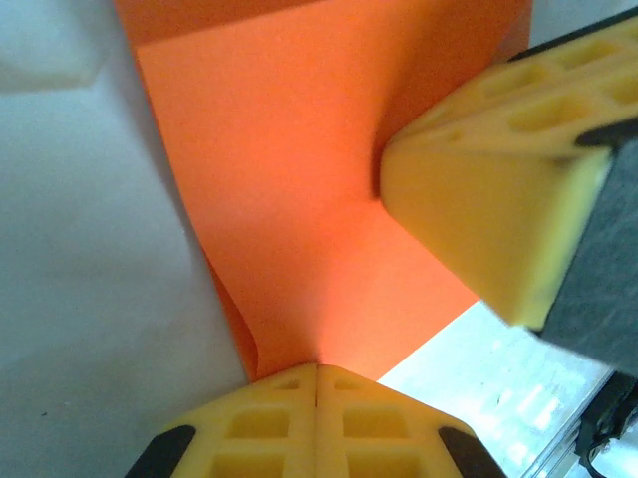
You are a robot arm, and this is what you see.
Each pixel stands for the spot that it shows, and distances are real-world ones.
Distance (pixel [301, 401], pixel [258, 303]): 2.0 cm
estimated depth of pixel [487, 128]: 6.5 cm
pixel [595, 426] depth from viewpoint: 28.9 cm
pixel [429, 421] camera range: 6.5 cm
